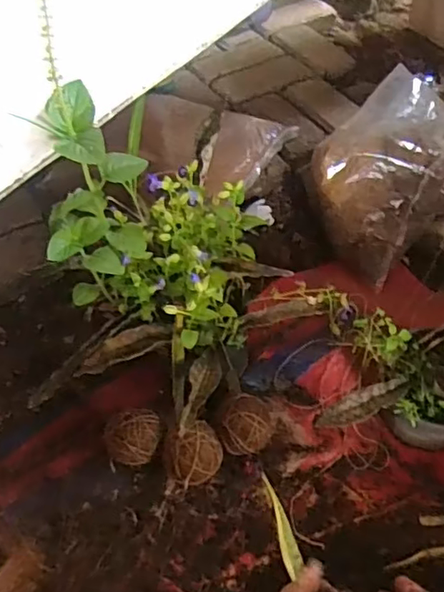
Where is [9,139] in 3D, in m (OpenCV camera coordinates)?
(-0.211, -0.155, 0.570)

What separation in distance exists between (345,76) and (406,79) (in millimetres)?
436

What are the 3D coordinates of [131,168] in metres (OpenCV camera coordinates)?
(-0.100, -0.140, 0.627)

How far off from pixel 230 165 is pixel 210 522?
54.3cm

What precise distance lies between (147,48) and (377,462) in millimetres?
545

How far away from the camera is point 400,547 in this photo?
64.2 cm

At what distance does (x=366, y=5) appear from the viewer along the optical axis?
1.401m

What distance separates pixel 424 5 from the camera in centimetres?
132.4

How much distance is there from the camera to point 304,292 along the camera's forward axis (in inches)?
28.27

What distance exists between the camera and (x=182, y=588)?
0.636 metres

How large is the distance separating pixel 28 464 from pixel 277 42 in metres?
1.039

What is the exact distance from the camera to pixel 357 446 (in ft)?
2.349

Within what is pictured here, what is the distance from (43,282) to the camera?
0.930 meters

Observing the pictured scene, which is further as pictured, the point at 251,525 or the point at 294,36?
the point at 294,36

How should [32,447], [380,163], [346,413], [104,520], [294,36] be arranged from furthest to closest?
[294,36] > [380,163] > [32,447] > [104,520] > [346,413]

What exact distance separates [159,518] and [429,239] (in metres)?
0.569

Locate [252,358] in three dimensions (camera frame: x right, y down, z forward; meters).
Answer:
(0.043, 0.088, 0.799)

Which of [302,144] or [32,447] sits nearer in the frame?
[32,447]

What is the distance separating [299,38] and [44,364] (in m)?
0.930

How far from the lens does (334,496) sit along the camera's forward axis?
0.683 meters

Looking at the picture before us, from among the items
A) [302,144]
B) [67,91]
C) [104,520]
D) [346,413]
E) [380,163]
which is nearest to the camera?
[67,91]

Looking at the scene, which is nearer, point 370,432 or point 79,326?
point 370,432

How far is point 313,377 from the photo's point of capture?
778 millimetres
